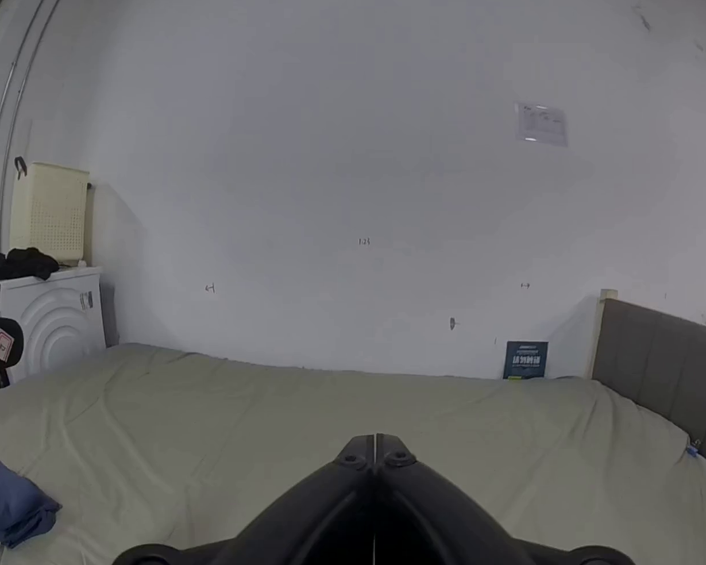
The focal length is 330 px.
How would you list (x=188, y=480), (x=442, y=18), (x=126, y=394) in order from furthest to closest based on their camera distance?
1. (x=442, y=18)
2. (x=126, y=394)
3. (x=188, y=480)

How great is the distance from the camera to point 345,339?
1.22 meters

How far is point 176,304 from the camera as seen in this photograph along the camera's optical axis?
52.29 inches

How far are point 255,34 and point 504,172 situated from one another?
4.068 ft

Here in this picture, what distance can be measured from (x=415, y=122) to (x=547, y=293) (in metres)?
0.82

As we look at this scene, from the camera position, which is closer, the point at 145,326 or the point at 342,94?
the point at 342,94

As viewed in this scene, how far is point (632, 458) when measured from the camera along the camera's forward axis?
1.505 ft

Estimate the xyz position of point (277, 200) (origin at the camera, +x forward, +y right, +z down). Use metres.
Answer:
(1.220, -0.294, -0.315)

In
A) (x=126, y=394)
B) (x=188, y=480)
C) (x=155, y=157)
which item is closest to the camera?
(x=188, y=480)

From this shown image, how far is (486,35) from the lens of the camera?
1.03 m

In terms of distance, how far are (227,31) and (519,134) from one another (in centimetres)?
138.9

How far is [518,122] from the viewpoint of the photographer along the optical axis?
105.5 centimetres

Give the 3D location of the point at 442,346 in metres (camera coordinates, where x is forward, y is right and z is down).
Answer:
(1.170, 0.334, 0.239)

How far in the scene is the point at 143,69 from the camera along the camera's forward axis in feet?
4.18

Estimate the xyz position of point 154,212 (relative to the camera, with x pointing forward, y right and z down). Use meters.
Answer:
(1.313, -0.915, -0.327)

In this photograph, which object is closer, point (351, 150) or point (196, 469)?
point (196, 469)

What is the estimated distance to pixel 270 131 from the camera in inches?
47.38

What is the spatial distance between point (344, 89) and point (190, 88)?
2.442 ft

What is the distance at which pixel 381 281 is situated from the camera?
118.4cm

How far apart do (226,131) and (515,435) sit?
4.855 ft

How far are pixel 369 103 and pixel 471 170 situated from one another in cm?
46.1

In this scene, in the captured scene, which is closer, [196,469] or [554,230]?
[196,469]

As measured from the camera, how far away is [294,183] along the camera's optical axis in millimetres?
1205
